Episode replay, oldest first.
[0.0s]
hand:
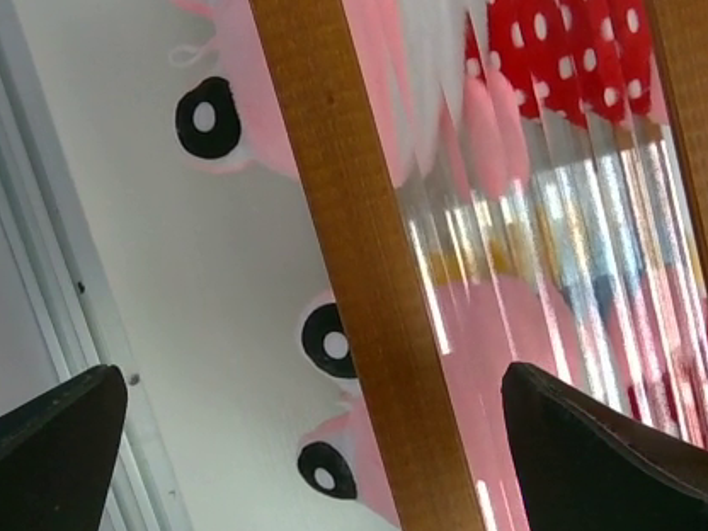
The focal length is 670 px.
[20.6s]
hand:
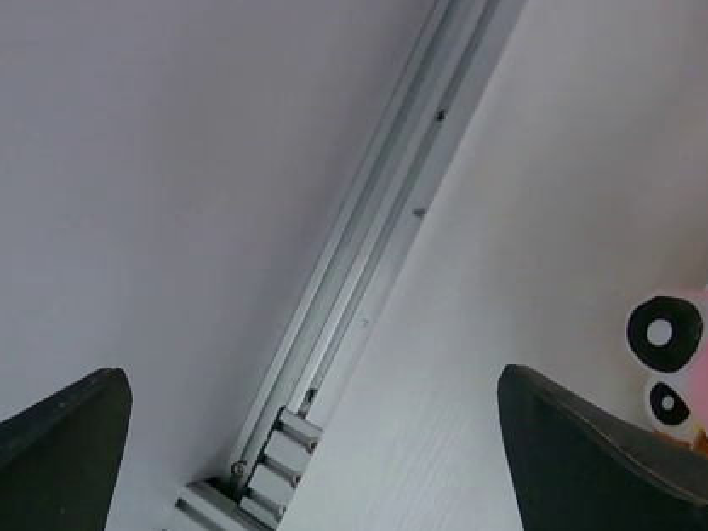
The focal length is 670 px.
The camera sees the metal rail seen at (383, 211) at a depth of 20.4 inches.
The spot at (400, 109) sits 20.8 inches from the camera.
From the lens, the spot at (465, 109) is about 19.9 inches away.
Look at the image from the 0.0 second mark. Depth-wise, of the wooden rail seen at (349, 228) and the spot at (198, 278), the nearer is the wooden rail seen at (349, 228).
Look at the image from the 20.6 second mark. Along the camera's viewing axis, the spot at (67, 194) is 11.5 inches out.
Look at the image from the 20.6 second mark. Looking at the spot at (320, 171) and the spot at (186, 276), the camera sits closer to the spot at (186, 276).
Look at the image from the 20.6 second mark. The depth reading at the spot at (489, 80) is 19.5 inches.
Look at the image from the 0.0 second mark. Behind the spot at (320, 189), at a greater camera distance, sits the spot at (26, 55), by 11.8 inches.
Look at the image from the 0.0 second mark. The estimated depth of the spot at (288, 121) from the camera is 5.8 inches.
